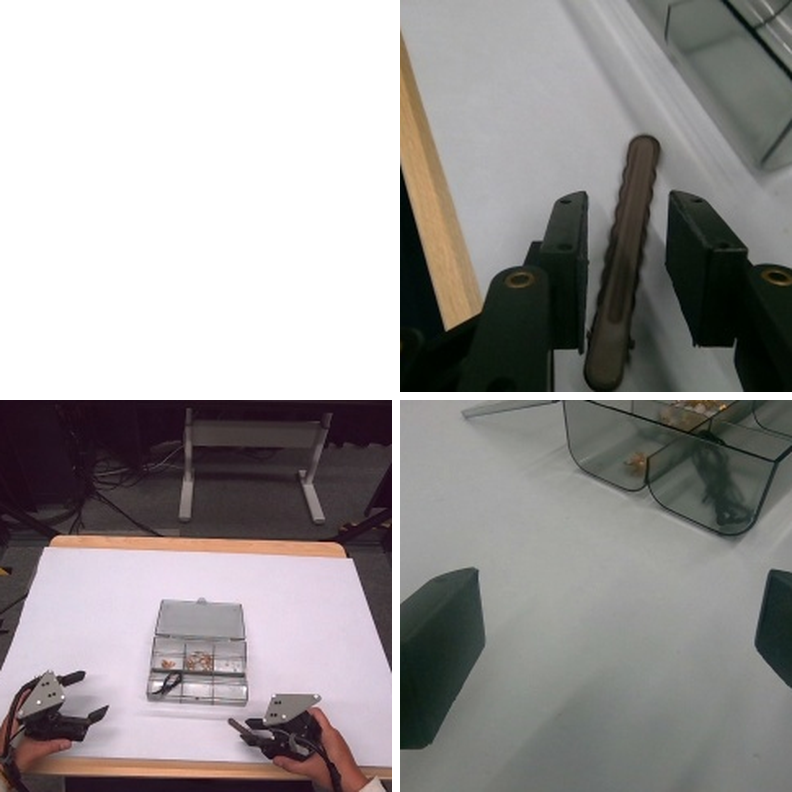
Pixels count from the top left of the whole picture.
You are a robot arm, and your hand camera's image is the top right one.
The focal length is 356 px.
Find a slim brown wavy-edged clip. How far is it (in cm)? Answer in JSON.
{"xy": [624, 245], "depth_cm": 10.8}
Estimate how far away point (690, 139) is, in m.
0.128
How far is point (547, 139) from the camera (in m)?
0.131
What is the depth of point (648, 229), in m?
0.114
